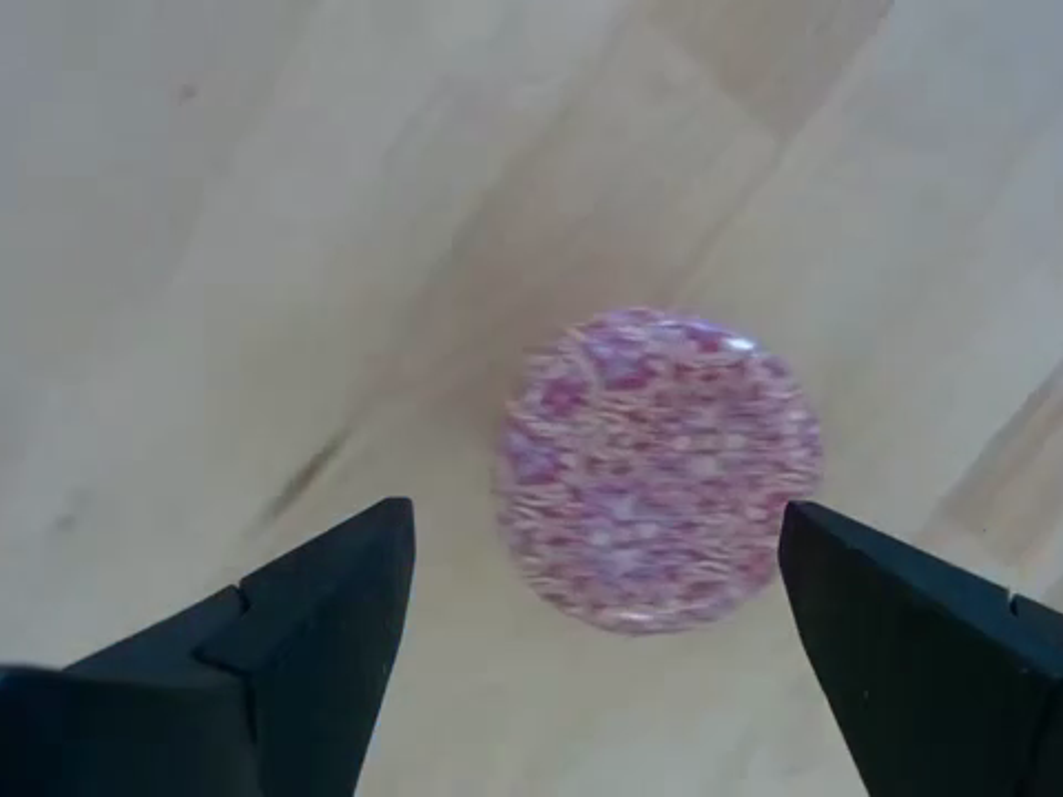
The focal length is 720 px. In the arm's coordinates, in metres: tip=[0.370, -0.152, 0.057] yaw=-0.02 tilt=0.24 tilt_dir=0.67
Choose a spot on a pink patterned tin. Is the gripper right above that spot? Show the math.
Pink patterned tin: pixel (658, 468)
Where the gripper would land: (573, 500)
Gap right in the image ≈ 0.015 m
Gap up in the image ≈ 0.005 m
Image right, in the arm's axes = (cos(yaw), sin(yaw)) = (cos(-0.02), sin(-0.02)) = (1.000, -0.020)
Image up, in the arm's axes = (-sin(yaw), cos(yaw)) = (0.020, 1.000)
Move = gap right × image right + gap up × image up = 0.015 × (1.000, -0.020) + 0.005 × (0.020, 1.000) = (0.015, 0.005) m
Goal = tip + move = (0.370, -0.152) + (0.015, 0.005) = (0.385, -0.147) m
Distance to move = √(0.015² + 0.005²) = 0.016 m
Lined up (within 0.02 m)? 0.016 < 0.02, so yes
